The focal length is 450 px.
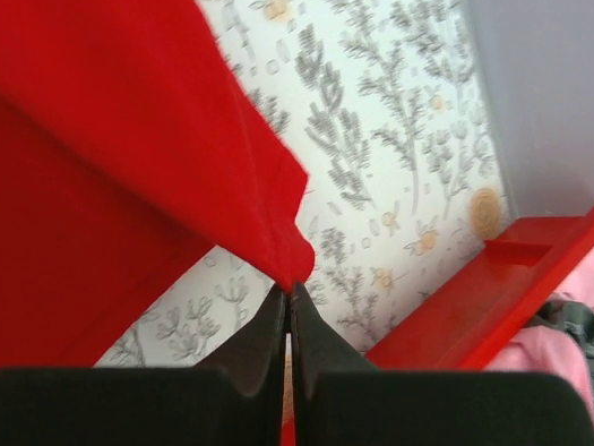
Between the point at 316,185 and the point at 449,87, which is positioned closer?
the point at 316,185

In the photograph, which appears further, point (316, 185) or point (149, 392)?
point (316, 185)

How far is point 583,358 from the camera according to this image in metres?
0.22

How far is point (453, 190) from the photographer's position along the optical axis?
31.9 cm

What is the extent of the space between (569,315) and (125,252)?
273 mm

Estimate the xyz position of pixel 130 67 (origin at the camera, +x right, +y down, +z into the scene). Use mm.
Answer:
(-62, -58, 166)

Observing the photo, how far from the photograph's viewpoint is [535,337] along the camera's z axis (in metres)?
0.23

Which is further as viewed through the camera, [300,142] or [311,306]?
[300,142]

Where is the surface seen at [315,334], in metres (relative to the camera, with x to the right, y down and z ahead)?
(0.004, 0.024, 0.097)

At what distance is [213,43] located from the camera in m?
0.19

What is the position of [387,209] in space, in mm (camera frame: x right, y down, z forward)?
(57, -8, 284)

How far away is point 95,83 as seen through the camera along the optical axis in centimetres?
16.5

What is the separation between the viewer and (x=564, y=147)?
335 millimetres

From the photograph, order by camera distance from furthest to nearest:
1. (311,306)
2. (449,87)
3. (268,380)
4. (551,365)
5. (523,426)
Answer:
(449,87) → (551,365) → (311,306) → (268,380) → (523,426)

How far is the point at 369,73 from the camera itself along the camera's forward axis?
26.9cm

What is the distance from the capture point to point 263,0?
0.23m

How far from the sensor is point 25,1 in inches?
6.11

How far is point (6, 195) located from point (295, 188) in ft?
0.43

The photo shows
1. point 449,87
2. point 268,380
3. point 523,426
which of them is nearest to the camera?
point 523,426

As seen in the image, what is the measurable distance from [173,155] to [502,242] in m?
0.25

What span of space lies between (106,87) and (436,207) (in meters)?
0.22

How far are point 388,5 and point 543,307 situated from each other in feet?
0.69

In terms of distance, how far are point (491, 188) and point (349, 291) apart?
0.16 m
